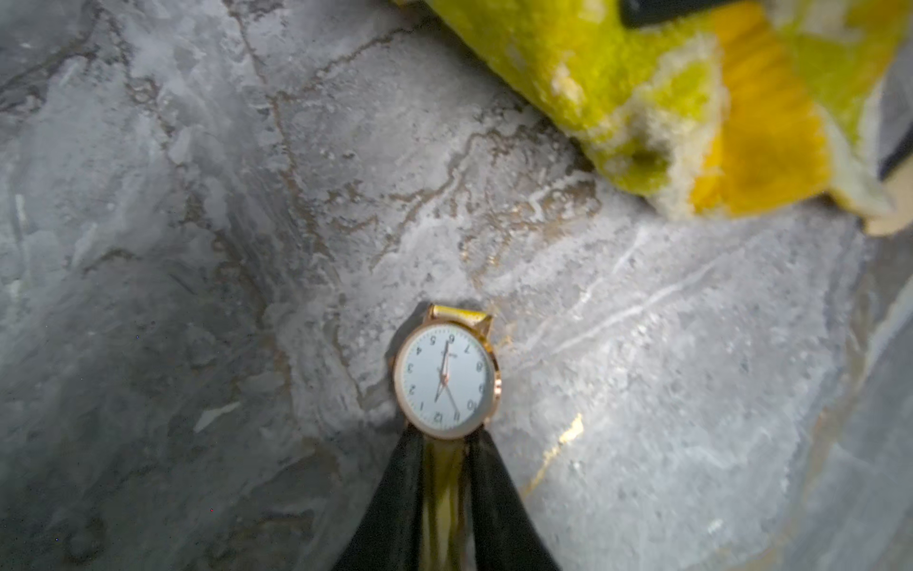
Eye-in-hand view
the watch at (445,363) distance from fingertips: 3 cm.
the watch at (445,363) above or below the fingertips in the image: Above.
